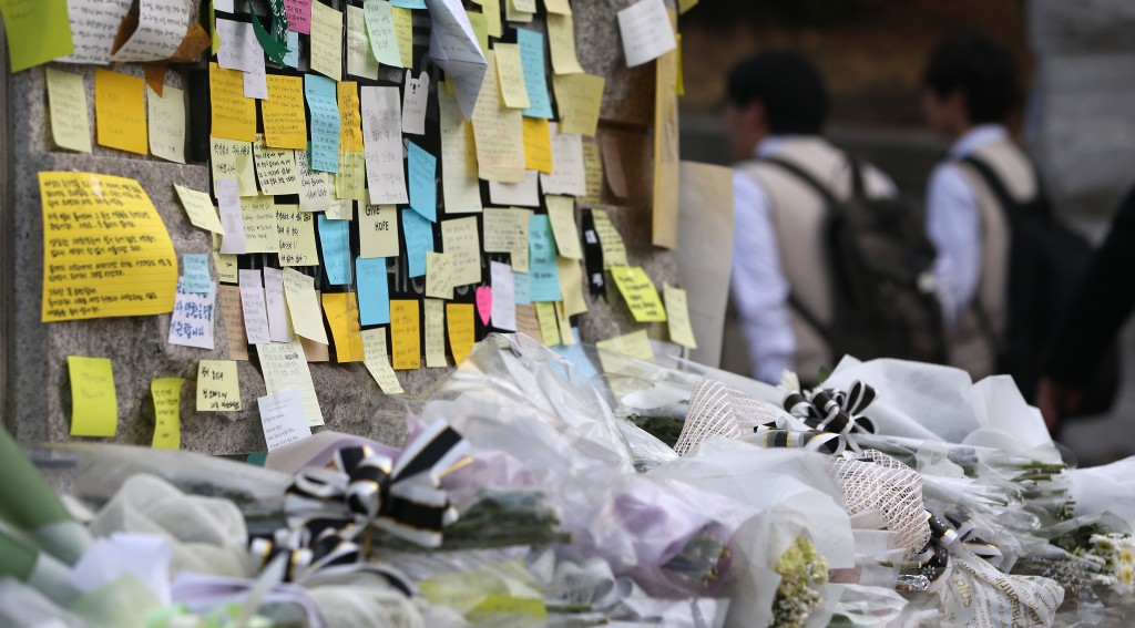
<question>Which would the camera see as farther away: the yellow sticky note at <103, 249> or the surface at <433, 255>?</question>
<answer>the surface at <433, 255></answer>
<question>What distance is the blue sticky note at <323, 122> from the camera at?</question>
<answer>6.8 feet</answer>
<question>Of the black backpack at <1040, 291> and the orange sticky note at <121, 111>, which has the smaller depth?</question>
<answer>the orange sticky note</answer>
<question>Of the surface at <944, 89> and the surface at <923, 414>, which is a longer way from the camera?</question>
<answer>the surface at <944, 89></answer>
